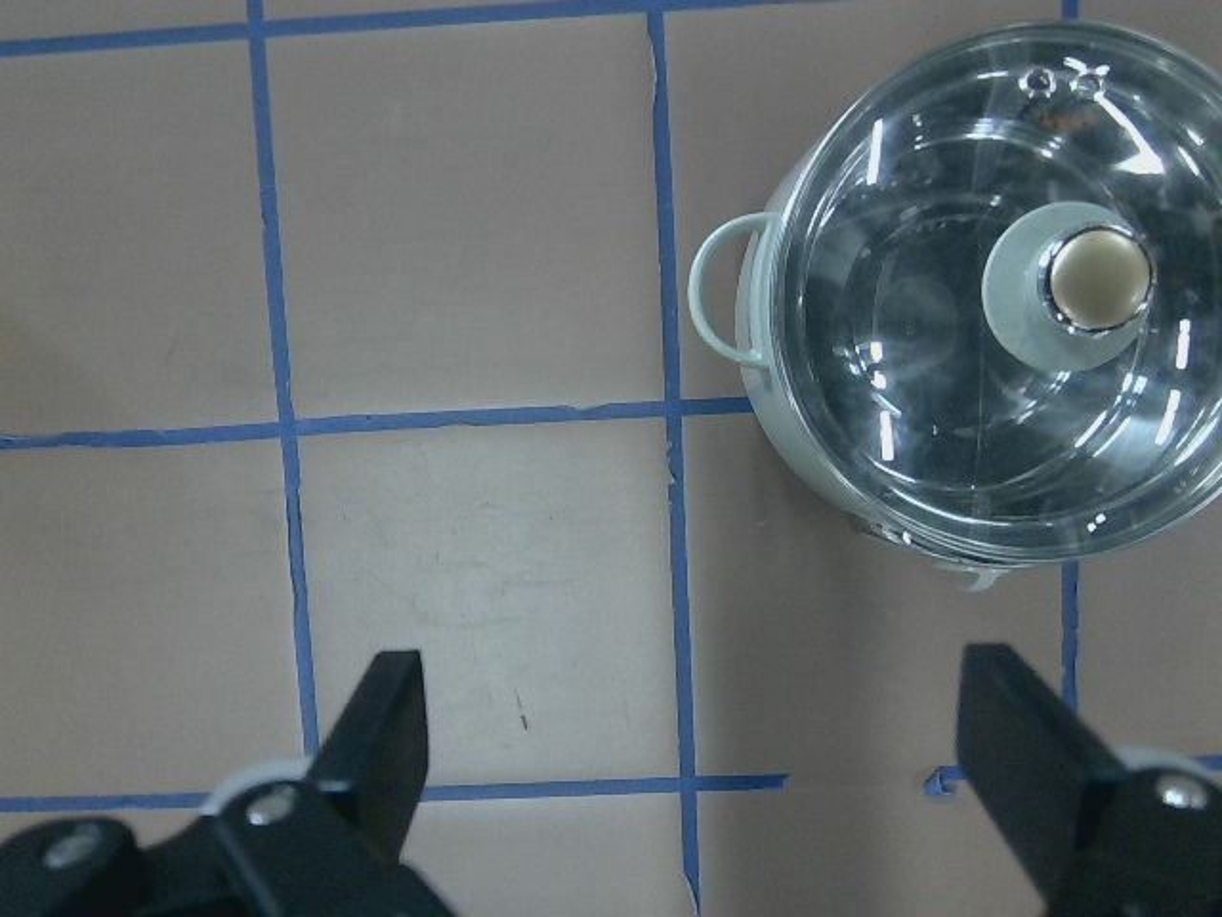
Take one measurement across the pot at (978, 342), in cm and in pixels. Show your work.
Actual size ≈ 24.0 cm
Edges: (955, 44), (955, 566)
Size in the image = 566 - 44 = 522 px
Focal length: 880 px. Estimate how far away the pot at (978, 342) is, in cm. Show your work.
Depth = focal length × actual size / size in the image = 880 × 24.0 / 522 = 40.5 cm
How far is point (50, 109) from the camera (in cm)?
54.4
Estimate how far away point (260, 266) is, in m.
0.54
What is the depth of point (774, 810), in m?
0.54
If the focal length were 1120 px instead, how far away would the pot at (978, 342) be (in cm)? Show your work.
Depth = focal length × actual size / size in the image = 1120 × 24.0 / 522 = 51.5 cm
